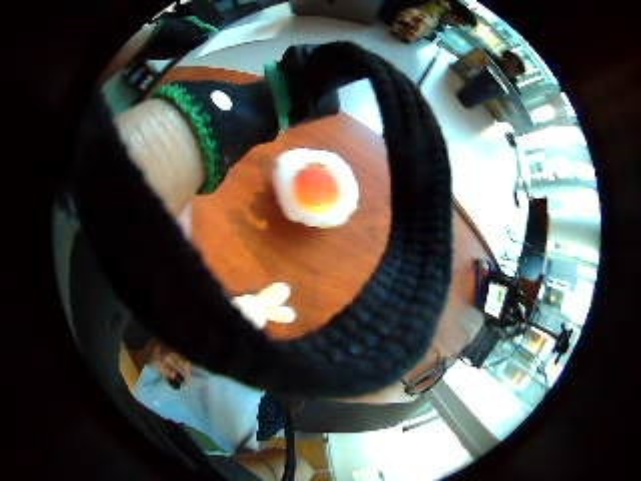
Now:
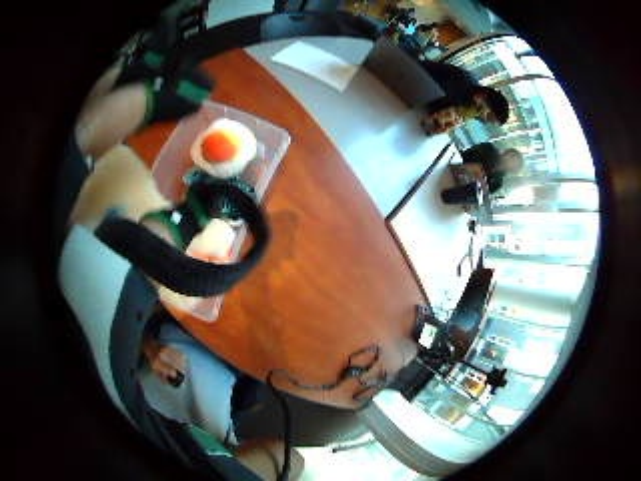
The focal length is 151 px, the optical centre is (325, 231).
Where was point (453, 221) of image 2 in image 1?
[486, 131]
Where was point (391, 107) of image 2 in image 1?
[345, 28]
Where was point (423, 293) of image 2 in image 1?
[481, 241]
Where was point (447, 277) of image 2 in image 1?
[505, 209]
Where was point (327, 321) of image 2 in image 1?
[331, 306]
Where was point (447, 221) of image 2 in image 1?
[479, 132]
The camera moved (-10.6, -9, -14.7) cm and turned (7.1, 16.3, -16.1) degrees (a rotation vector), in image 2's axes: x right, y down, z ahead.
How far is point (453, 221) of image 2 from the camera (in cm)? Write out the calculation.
In image 1: (486, 131)
Lens distortion: too large to triangulate
Depth ~ 57.4 cm
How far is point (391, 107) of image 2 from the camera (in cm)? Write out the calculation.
In image 1: (345, 28)
Lens distortion: too large to triangulate
Depth ~ 45.2 cm
